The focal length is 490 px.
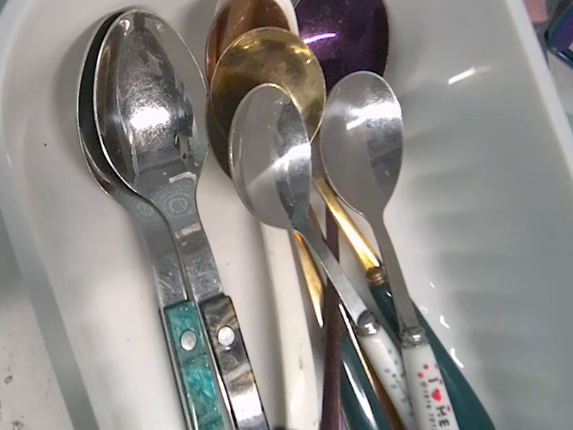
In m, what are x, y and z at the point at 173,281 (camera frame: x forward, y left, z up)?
(0.175, 0.041, -0.023)

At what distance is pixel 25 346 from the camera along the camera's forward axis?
16.4cm

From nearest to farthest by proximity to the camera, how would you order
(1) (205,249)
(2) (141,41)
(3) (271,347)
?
(2) (141,41)
(1) (205,249)
(3) (271,347)

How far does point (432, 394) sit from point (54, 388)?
0.134m

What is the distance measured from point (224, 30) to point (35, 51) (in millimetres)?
69

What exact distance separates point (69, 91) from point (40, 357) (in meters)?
0.092

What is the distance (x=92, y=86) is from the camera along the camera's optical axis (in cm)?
14.9

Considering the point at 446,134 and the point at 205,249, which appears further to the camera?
the point at 446,134

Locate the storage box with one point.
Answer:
(32, 181)

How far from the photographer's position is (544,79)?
0.565 feet

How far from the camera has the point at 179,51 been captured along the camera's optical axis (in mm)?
159

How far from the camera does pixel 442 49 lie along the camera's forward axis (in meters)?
0.192

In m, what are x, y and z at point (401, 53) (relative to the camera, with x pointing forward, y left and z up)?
(0.205, -0.042, 0.059)

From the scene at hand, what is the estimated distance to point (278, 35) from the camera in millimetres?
171

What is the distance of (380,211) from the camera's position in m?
0.210

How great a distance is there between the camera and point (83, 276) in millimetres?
171

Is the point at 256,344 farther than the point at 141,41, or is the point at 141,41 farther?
the point at 256,344
